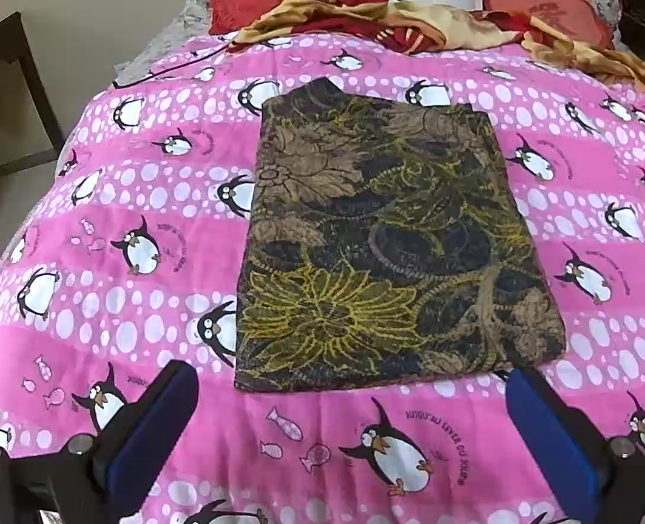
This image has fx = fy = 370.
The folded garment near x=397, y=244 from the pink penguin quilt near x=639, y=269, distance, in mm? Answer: A string stretched from the folded garment near x=397, y=244 to the pink penguin quilt near x=639, y=269 would measure 237 mm.
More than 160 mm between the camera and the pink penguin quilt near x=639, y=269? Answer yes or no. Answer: Yes
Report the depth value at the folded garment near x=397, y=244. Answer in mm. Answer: Seen from the camera, the folded garment near x=397, y=244 lies at a depth of 251 mm.
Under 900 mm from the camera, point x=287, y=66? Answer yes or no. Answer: Yes
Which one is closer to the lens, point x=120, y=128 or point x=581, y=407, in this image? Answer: Depth-wise, of point x=120, y=128 and point x=581, y=407, the nearer is point x=581, y=407.
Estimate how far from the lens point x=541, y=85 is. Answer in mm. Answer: From where the picture was taken, point x=541, y=85 is about 351 mm away.
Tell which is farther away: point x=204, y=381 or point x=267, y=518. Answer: Of point x=204, y=381 and point x=267, y=518, the camera is farther from point x=204, y=381.
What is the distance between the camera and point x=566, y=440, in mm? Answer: The distance between the lens and point x=566, y=440 is 67 mm.
